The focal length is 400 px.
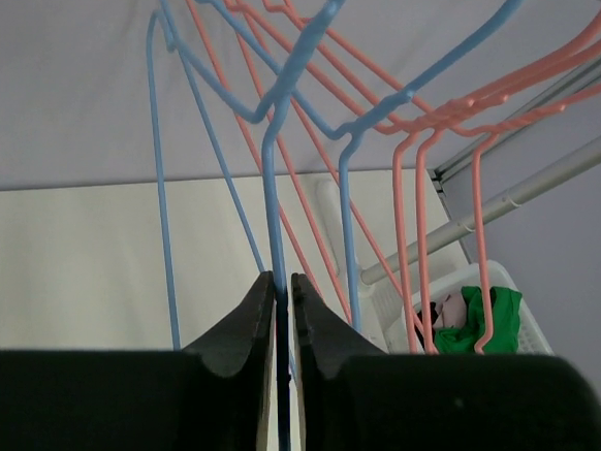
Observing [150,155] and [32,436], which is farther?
[150,155]

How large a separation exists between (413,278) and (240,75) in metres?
0.47

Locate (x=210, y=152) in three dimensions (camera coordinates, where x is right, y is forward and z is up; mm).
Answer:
(-127, 560, 102)

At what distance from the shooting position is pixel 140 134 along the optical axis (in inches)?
18.74

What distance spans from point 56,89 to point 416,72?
1.401 ft

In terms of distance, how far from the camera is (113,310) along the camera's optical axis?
48.5cm

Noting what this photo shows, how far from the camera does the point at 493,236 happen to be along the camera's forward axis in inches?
34.00

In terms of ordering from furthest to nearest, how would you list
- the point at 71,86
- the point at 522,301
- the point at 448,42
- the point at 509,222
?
the point at 509,222
the point at 522,301
the point at 448,42
the point at 71,86

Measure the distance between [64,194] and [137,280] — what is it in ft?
0.48

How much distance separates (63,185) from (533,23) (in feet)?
2.12

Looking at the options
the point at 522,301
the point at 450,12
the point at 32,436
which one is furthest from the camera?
the point at 522,301

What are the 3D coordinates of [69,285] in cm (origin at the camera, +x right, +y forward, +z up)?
(-27.8, 47.4, -7.2)

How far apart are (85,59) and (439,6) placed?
36.3 centimetres

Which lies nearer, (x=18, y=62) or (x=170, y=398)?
(x=170, y=398)

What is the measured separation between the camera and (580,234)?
2.363ft

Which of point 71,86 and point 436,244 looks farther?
point 436,244

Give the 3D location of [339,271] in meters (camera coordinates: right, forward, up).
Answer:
(0.063, 0.661, -0.076)

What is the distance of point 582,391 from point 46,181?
58.5 cm

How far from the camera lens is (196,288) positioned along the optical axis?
54.4 centimetres

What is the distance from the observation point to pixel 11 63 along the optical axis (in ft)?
1.09

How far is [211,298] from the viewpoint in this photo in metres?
0.55

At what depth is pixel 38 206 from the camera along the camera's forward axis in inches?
19.42

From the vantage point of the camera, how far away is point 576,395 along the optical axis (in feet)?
0.11
